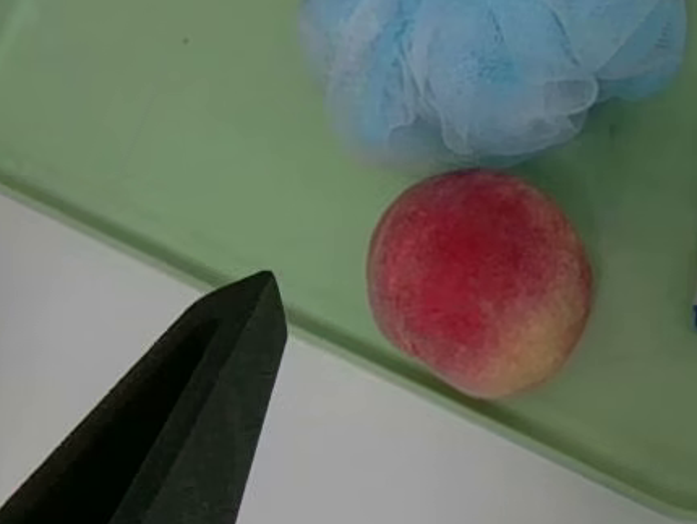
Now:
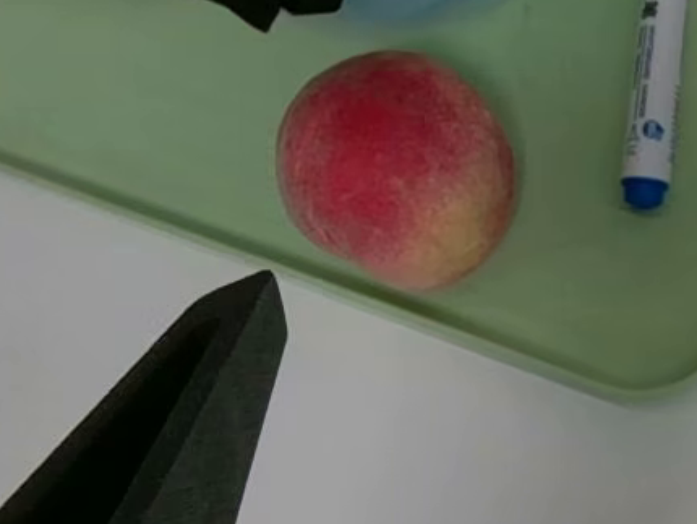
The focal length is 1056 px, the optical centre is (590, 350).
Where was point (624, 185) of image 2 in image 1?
[696, 312]
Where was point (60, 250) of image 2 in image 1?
[139, 314]
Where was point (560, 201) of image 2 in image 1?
[631, 318]
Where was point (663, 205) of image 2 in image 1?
out of view
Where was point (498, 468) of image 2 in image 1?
out of view
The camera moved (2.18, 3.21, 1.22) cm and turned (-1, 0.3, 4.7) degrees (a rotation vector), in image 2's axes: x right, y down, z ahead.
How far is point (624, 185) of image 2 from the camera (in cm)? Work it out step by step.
Same point in image 1: (696, 312)
Lens distortion: small
Corrected for the turn = (696, 312) rotated by (1, -0.3, -4.7) degrees = (686, 285)
Disparity in y = 285 − 185 = 100 px
Pixels from centre = 285 − 350 = -65 px
Depth = (focal length × move down − pixels from centre × move ahead) ÷ disparity = (1056 × 3.21 − (-65) × 1.22) ÷ 100 = (3389.76 − (-79.3)) ÷ 100 = 3469.06 ÷ 100 = 34.7 cm
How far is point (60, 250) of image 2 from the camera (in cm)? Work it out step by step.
Same point in image 1: (139, 314)
Lens distortion: small
Corrected for the turn = (139, 314) rotated by (1, -0.3, -4.7) degrees = (130, 333)
Disparity in y = 333 − 250 = 83 px
Pixels from centre = 333 − 350 = -17 px
Depth = (focal length × move down − pixels from centre × move ahead) ÷ disparity = (1056 × 3.21 − (-17) × 1.22) ÷ 83 = (3389.76 − (-20.74)) ÷ 83 = 3410.5 ÷ 83 = 41.1 cm
